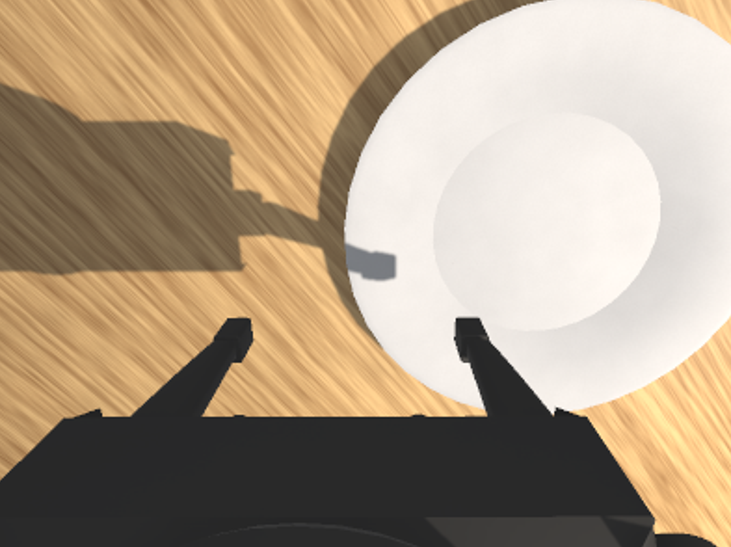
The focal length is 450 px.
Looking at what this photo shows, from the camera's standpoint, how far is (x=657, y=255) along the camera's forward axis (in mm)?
200

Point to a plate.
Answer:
[566,200]

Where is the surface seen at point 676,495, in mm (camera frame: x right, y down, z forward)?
(184, 132, 259)

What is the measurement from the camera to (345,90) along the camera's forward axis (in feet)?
0.607

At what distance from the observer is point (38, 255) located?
0.217m

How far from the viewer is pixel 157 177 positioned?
201 mm

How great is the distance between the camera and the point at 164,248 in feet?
0.700

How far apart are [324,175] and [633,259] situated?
0.145 m

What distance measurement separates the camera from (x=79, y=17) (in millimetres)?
179

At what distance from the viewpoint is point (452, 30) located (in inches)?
6.91

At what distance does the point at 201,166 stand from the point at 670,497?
0.315 metres

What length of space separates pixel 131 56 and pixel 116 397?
0.557 ft

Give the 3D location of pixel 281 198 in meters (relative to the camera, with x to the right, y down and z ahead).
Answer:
(-0.037, -0.033, 0.202)

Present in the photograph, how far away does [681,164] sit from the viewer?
183 millimetres

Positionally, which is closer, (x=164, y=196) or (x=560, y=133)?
(x=560, y=133)

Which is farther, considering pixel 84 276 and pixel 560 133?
pixel 84 276

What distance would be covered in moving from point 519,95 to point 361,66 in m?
0.063
